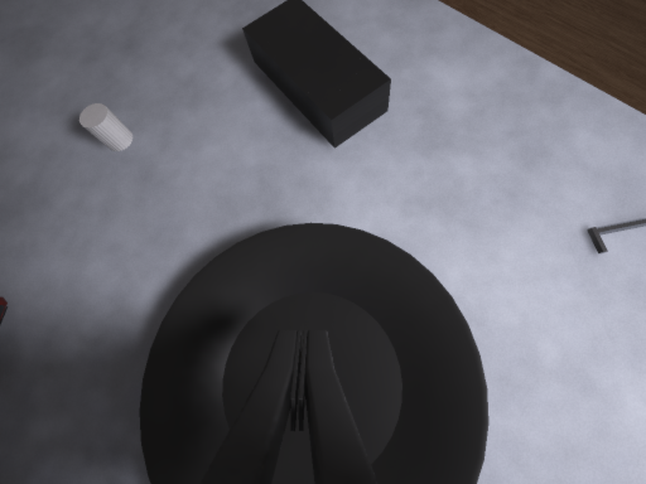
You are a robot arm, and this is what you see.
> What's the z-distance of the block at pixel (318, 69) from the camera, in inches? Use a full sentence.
Looking through the camera, the block at pixel (318, 69) is about 8.6 in away.
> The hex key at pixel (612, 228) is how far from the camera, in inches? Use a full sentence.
Relative to the camera, the hex key at pixel (612, 228) sits at a depth of 7.5 in.
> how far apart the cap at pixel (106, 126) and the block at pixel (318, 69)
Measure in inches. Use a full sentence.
The segment joining the cap at pixel (106, 126) and the block at pixel (318, 69) has a length of 5.7 in.
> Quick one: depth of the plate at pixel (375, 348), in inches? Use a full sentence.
The image puts the plate at pixel (375, 348) at a depth of 7.2 in.
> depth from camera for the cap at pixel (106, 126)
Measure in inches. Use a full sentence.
The cap at pixel (106, 126) appears at a camera distance of 9.1 in.
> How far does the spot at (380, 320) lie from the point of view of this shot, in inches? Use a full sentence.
From where the picture was taken, the spot at (380, 320) is about 7.4 in away.
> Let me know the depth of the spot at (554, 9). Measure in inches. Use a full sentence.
The image puts the spot at (554, 9) at a depth of 45.0 in.
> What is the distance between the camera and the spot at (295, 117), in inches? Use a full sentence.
In this image, the depth of the spot at (295, 117) is roughly 9.6 in.
